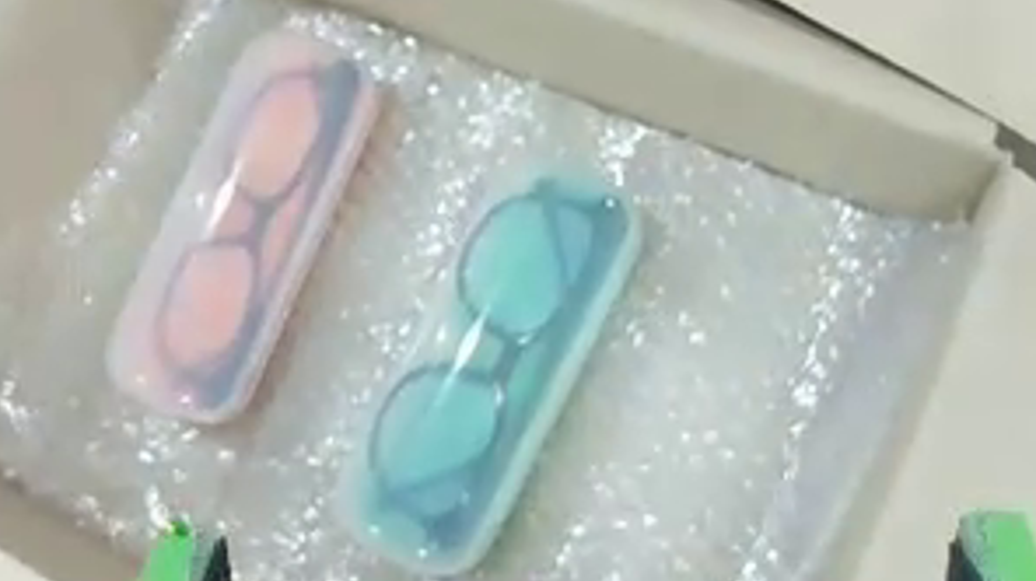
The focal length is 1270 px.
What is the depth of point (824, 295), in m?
0.468
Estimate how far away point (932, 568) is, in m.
0.341
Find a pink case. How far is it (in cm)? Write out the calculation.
Location: (281, 141)
Endpoints: (159, 411), (328, 46)
Apparent size = √((328 - 159)² + (411 - 46)²) = 402 px
Real size ≈ 17.0 cm
Distance = focal length · real size / apparent size = 1270 · 17.0 / 402 = 53.7 cm
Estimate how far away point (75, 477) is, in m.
0.506
